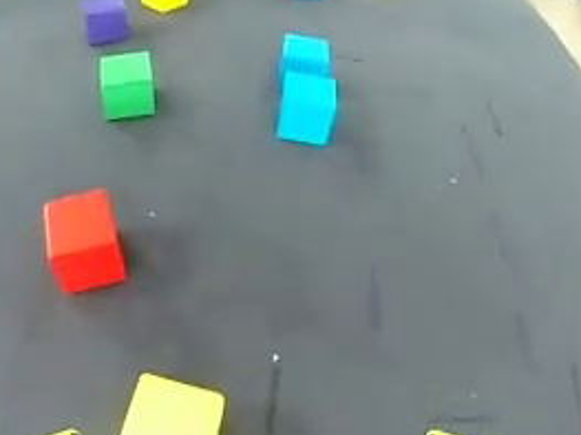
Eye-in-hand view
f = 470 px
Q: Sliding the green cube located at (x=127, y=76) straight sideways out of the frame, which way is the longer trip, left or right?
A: Right.
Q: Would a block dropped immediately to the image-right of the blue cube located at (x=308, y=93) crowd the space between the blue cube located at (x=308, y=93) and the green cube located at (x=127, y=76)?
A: No.
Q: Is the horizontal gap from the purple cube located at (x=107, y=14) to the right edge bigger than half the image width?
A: Yes.
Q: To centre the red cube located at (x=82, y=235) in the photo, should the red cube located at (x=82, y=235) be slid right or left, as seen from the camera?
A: Right.
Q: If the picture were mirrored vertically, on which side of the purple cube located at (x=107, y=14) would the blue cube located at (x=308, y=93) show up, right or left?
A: Right.
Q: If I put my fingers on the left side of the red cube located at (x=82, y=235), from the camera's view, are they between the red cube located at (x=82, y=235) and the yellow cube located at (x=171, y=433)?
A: No.
